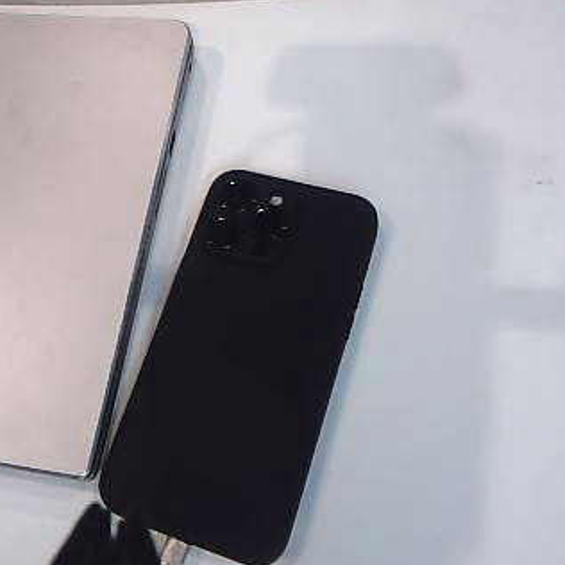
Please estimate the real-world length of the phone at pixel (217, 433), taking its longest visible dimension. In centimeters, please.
16.2 centimeters
